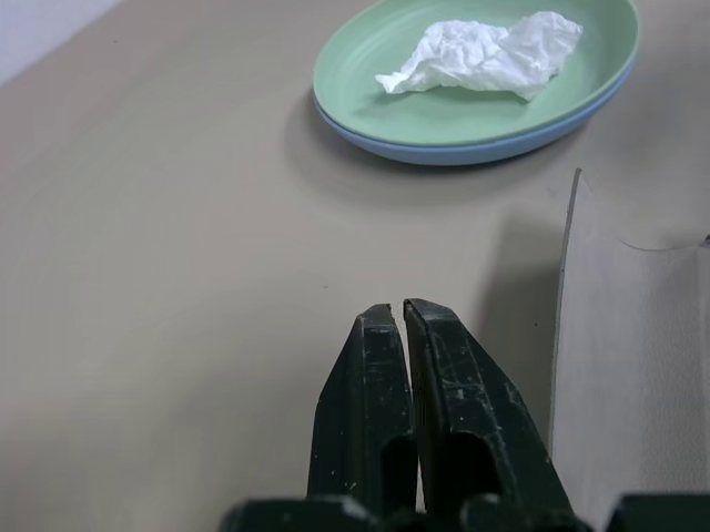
Measured in 3D, the distance from the green plate located at (444,79) to the spot at pixel (395,339) is 228 mm.
In camera coordinates, the spot at pixel (395,339) has a depth of 77 mm.
Between the spot at pixel (245,264) and the green plate located at (444,79), the more distant from the lens is the green plate located at (444,79).
From the viewpoint of this photo, the spot at pixel (564,124) is 206 mm away.
